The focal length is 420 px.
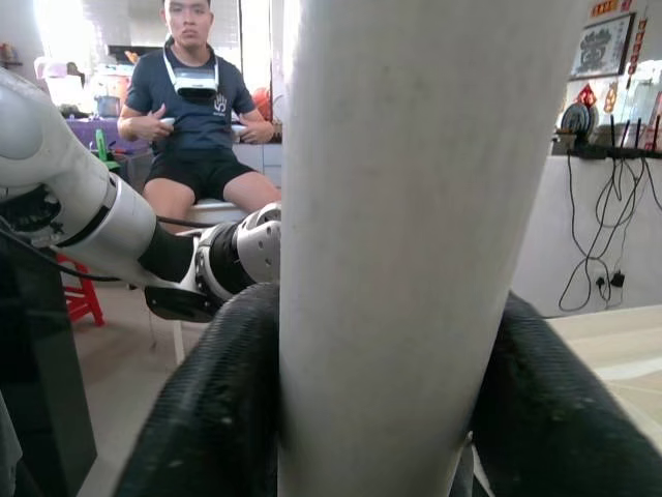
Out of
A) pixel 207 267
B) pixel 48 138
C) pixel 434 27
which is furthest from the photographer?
pixel 207 267

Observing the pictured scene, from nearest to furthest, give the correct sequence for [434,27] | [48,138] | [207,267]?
[434,27], [48,138], [207,267]

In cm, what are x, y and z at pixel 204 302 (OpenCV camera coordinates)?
(-10.5, 4.8, 34.4)

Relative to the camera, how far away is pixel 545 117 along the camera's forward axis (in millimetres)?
57

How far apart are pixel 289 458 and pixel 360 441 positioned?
0.56 inches

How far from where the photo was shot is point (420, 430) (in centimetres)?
6.5

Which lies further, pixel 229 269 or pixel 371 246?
pixel 229 269

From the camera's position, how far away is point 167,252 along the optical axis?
1.107ft

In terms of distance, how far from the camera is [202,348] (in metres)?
0.065

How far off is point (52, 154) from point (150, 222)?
97 mm

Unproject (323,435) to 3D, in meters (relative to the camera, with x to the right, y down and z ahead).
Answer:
(-0.001, 0.030, 0.067)

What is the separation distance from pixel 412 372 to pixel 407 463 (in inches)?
0.69

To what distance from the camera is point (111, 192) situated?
0.963ft

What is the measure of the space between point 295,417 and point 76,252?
0.916ft

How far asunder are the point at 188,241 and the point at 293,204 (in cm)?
31.1

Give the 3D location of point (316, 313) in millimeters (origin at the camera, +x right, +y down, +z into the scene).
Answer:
(-2, 10, 60)

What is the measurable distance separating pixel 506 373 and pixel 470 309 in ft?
0.045

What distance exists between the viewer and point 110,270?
1.042 ft

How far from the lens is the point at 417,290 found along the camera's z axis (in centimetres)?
5.6

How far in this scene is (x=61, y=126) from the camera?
0.248 metres

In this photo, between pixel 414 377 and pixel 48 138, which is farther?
pixel 48 138

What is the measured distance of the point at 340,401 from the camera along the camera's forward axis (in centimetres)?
6.3
